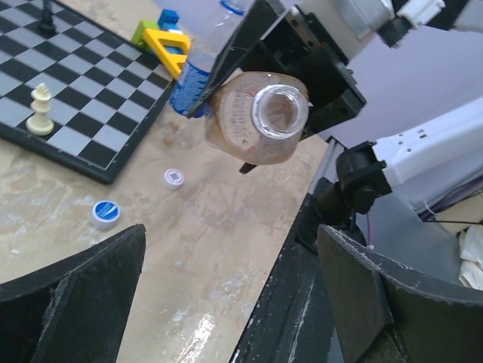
Operator: Quick one: tapping the white cap near (x=106, y=212) to move it nearer the bottle near (x=257, y=113). left or right side, as seen in the image?
Robot: Left
Operator: Would pulling the white cap near (x=106, y=212) toward the bottle near (x=257, y=113) mean dragging it to the left in the image?
Robot: No
